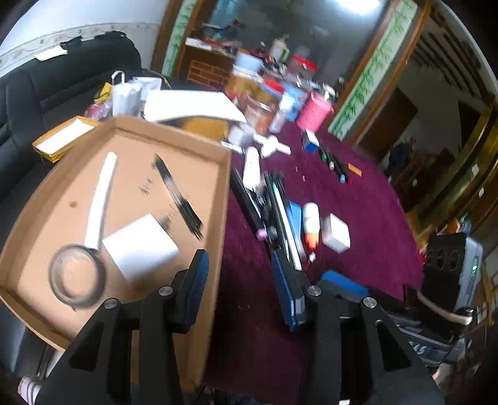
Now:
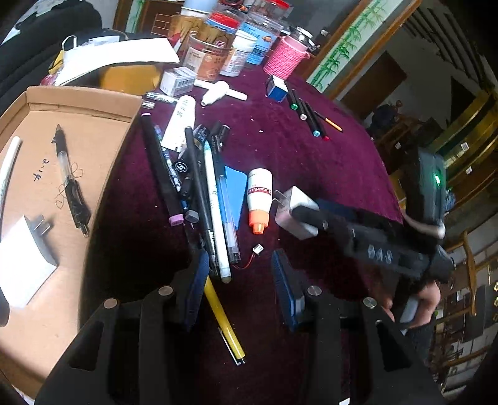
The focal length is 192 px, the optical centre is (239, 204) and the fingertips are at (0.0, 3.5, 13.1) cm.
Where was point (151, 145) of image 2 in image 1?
[237, 184]
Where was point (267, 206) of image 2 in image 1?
[317, 230]
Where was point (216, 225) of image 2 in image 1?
[289, 239]
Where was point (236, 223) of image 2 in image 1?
[299, 239]
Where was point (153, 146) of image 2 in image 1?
[239, 185]
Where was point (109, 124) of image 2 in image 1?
[201, 163]
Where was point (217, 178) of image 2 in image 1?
[285, 208]
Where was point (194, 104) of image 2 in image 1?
[258, 157]
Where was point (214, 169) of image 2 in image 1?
[282, 202]
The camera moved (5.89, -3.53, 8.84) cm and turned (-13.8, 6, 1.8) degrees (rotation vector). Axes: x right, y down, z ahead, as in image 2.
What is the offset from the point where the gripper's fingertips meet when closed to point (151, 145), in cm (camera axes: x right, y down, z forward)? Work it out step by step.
Match in image 1: (237, 184)
Lens distortion: too large to triangulate
Depth ≈ 18.3 cm
Right of the camera ≈ -9.4 cm
Down from the camera ≈ -6.4 cm
Offset = (right, down, depth) - fingertips = (-9.4, -6.4, 18.3) - (0.0, 3.5, 13.1) = (-9.4, -9.9, 5.2) cm
Between the fingers? no
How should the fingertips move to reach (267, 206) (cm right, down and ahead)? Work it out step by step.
Match in image 1: (317, 230)
Lens distortion: too large to triangulate
Depth ≈ 19.8 cm
Right of the camera = (x - centre x) * depth / focal length = (267 - 239) * 19.8 / 192 = 2.9 cm
Down from the camera = (y - centre y) * depth / focal length = (206 - 204) * 19.8 / 192 = 0.2 cm
Offset = (right, down, depth) - fingertips = (2.9, 0.2, 19.8) - (0.0, 3.5, 13.1) = (2.9, -3.3, 6.7) cm
Between the fingers? no
